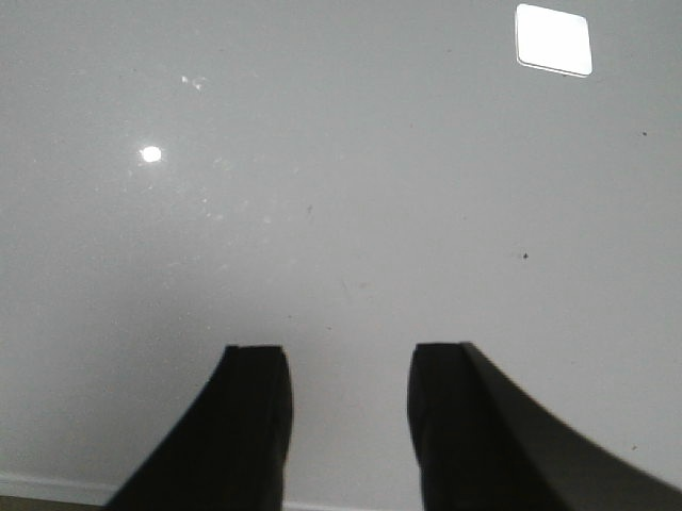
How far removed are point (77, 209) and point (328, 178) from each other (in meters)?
0.16

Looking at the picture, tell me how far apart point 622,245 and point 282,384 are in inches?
13.65

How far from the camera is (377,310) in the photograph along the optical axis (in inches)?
12.89

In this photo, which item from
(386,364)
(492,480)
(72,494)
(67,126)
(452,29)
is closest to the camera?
(492,480)

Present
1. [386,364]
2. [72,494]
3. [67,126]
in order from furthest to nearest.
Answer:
[67,126], [386,364], [72,494]

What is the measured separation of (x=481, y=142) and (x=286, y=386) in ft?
1.07

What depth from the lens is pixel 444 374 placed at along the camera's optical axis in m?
0.10

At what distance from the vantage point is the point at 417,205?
0.36 metres

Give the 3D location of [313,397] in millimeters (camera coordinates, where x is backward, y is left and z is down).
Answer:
(-301, 14, 89)

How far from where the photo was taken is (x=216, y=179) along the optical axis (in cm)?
34.6

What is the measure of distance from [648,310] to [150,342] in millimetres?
322

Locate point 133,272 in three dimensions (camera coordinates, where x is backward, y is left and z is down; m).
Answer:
(-0.313, 0.121, 0.017)

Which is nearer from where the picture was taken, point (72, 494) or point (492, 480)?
point (492, 480)

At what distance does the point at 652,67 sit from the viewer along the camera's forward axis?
454mm

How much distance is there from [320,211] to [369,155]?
58 mm

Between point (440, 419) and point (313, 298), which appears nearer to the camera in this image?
point (440, 419)

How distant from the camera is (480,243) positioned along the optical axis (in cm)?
35.8

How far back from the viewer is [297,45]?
0.40 m

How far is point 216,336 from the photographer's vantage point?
30.6 centimetres

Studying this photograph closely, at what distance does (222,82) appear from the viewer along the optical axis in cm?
37.7

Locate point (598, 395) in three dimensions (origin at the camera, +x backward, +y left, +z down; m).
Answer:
(-0.328, -0.162, 0.095)

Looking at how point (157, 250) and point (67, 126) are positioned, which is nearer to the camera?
point (157, 250)
